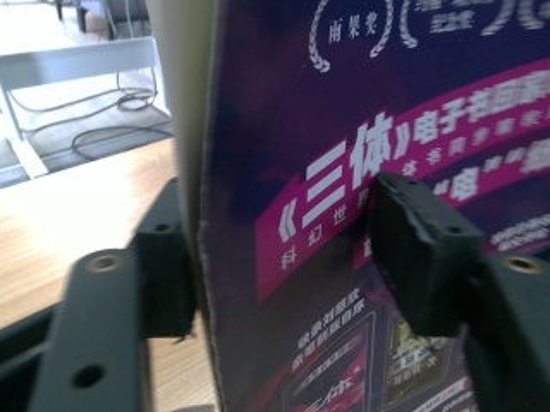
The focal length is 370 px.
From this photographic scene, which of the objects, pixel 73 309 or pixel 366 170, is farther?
pixel 366 170

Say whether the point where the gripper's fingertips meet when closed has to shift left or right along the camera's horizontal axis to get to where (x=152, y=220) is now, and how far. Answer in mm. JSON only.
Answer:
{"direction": "left", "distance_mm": 34}

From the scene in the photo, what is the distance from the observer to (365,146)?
9.3 centimetres

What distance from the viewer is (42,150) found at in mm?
1595

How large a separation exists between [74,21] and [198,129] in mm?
3580

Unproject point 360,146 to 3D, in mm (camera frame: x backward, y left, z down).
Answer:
(-95, -22, -15)

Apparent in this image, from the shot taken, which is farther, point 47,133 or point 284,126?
point 47,133

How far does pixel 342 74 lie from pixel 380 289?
64 millimetres

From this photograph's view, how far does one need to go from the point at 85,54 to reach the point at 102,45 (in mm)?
84

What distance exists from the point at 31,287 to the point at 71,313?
279mm

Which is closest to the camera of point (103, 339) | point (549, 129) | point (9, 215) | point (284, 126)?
point (103, 339)

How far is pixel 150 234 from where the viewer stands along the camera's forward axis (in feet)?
0.244

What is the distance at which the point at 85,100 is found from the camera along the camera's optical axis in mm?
1999

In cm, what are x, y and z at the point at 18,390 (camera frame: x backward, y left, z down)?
(-6.0, 4.2, 3.0)

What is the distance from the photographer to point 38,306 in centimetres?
27.2

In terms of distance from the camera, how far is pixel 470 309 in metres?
0.073

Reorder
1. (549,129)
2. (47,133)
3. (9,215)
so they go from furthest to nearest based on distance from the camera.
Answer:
(47,133) → (9,215) → (549,129)

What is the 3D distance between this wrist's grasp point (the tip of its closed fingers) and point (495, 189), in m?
0.074

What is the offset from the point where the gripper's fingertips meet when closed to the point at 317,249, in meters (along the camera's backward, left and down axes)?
(0.022, -0.002, 0.004)

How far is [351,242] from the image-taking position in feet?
0.321

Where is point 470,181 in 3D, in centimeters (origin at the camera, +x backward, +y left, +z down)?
(-12.7, -6.6, -0.8)

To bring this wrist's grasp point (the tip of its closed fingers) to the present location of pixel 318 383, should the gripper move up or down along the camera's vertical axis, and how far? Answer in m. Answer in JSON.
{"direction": "down", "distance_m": 0.049}

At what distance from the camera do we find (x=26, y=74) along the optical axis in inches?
57.03

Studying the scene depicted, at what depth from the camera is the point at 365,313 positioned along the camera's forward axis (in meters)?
0.113

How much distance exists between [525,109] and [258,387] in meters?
0.121

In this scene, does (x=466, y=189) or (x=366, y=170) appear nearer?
(x=366, y=170)
